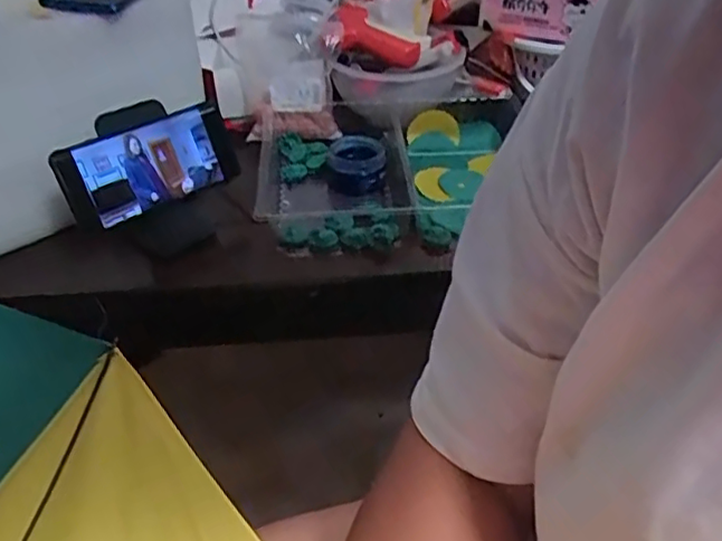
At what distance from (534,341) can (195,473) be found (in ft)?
0.651

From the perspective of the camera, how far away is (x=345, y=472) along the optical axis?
1.010m

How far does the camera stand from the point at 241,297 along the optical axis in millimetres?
574

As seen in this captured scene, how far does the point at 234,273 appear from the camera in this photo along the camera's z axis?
0.660 meters

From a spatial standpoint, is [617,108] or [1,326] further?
[1,326]

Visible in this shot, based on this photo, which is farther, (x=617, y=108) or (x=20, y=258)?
(x=20, y=258)

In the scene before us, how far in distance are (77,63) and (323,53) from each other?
287 millimetres

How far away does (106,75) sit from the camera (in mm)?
619

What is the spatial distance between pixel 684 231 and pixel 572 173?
0.159ft

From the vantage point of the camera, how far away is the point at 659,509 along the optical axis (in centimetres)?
22.1

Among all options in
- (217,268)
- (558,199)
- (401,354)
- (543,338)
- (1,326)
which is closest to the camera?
(558,199)

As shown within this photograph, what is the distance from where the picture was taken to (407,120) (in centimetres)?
72.3

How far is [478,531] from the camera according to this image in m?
0.328

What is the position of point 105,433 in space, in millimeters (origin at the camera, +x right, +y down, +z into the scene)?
(-140, 89, 361)

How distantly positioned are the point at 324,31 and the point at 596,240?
538mm

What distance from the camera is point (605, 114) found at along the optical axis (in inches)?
8.73

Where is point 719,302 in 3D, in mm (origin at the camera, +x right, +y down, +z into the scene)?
(110, 10, 202)

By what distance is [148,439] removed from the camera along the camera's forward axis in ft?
1.184

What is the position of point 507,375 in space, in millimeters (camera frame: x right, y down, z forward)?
(68, 48, 303)

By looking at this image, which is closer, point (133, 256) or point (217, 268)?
point (133, 256)

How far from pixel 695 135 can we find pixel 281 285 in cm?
42.4

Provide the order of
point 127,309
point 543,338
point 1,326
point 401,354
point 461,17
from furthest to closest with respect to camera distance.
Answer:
point 401,354
point 461,17
point 127,309
point 1,326
point 543,338

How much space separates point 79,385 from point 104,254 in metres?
0.225
